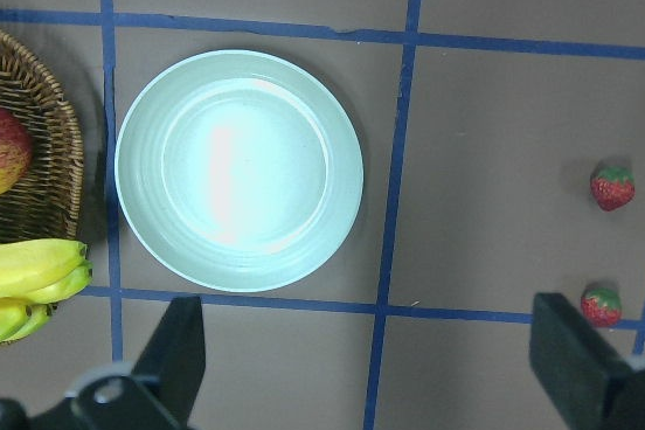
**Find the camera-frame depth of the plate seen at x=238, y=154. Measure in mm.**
447 mm or so.

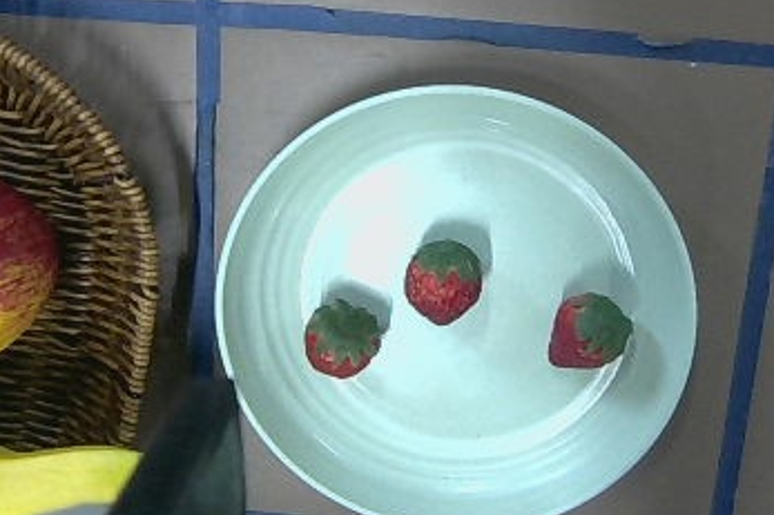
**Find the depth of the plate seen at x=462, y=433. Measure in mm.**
459 mm or so.

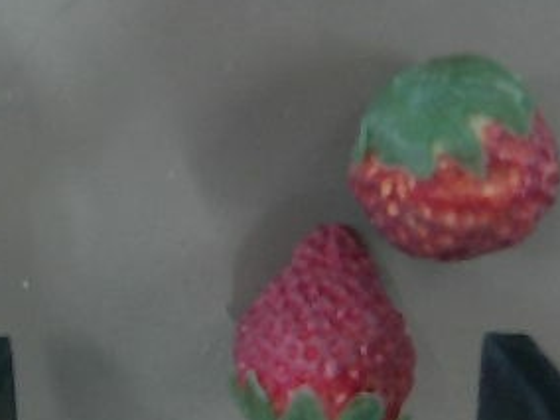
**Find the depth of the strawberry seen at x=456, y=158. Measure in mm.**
135 mm or so.

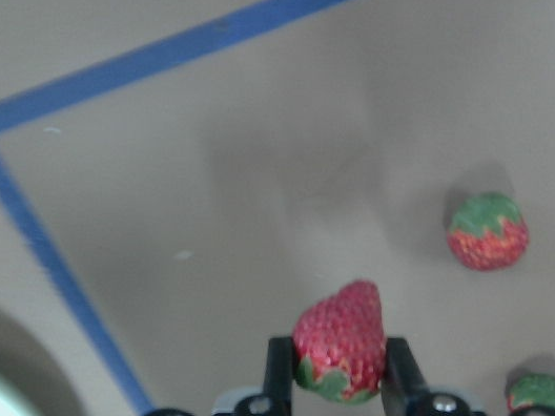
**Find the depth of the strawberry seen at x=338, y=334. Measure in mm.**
146 mm or so.

